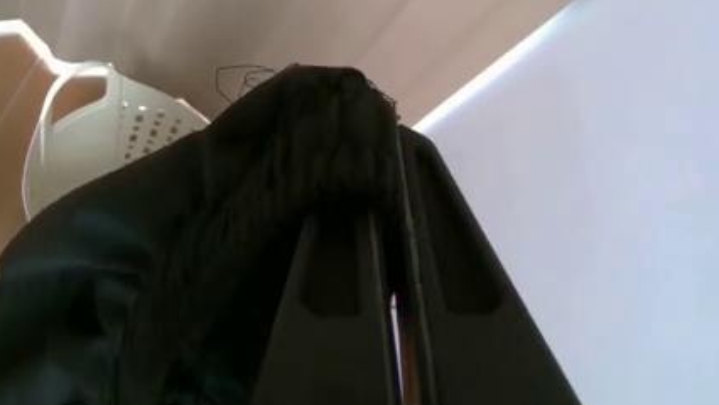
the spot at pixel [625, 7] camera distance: 0.880 metres
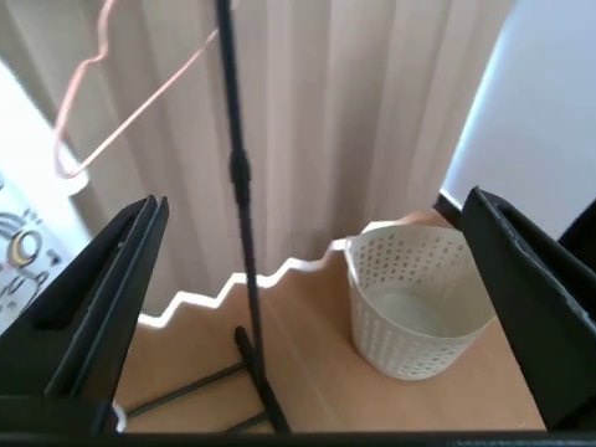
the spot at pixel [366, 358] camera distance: 1.278 metres
